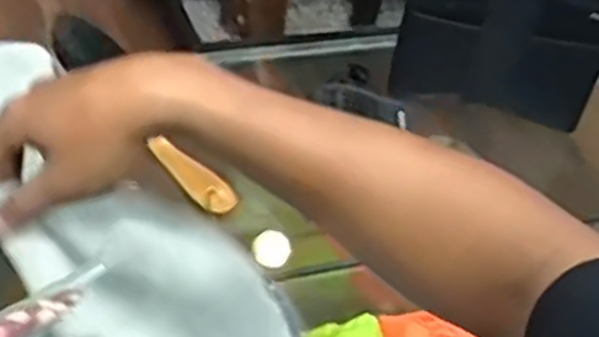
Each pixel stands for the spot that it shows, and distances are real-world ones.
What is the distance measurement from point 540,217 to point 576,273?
1.43 inches

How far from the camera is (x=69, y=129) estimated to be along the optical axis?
0.441 m

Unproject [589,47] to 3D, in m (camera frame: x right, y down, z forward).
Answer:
(0.234, -0.098, 0.686)

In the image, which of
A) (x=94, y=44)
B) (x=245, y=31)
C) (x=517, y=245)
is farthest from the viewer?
(x=245, y=31)

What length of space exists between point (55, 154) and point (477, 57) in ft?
1.292

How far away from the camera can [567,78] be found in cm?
71.1

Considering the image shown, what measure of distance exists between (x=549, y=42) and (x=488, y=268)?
31.6cm

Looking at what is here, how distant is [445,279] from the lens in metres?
0.451

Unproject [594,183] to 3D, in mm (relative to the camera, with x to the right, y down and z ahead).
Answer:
(429, 22, 1239)

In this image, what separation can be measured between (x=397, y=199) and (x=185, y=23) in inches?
101.55

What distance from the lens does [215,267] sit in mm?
492

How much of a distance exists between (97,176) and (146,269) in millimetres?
70

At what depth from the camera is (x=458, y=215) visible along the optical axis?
0.431m

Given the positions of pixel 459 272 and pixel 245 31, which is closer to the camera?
pixel 459 272

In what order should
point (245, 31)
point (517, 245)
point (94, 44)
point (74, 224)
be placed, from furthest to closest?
point (245, 31) > point (94, 44) > point (74, 224) > point (517, 245)

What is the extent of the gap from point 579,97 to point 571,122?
29 millimetres

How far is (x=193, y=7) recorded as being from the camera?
287.4 centimetres

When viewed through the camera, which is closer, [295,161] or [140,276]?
[295,161]

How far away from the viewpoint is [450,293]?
45.7cm

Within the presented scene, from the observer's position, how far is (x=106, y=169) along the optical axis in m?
0.447

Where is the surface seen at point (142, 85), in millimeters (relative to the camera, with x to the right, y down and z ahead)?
(-81, -43, 429)

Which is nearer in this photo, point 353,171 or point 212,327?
point 353,171

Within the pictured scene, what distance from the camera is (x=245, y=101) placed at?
43.0cm
